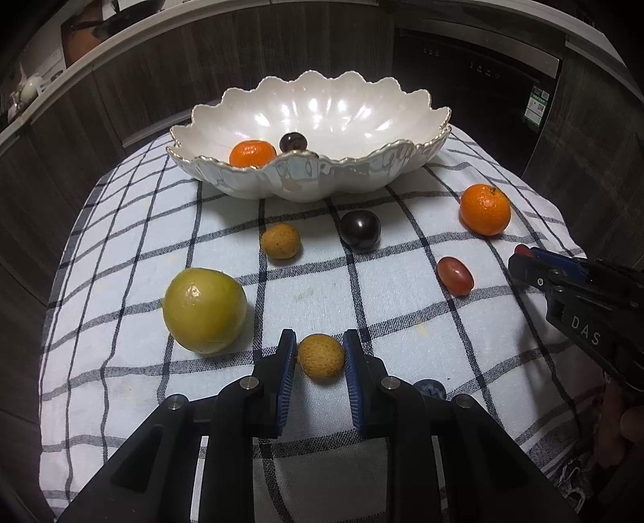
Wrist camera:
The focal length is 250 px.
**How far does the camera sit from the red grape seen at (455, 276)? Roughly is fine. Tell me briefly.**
About 140 millimeters.

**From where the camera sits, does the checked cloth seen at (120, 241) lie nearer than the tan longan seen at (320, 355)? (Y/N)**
N.

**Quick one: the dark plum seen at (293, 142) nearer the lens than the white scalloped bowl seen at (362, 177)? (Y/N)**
N.

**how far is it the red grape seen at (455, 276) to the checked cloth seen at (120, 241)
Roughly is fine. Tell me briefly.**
Close to 299 millimeters.

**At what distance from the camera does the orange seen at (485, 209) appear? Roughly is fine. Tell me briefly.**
154 millimeters, roughly.

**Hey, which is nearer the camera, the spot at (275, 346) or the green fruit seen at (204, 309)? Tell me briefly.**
Looks like the green fruit seen at (204, 309).

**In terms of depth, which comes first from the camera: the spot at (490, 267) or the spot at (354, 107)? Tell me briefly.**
the spot at (490, 267)

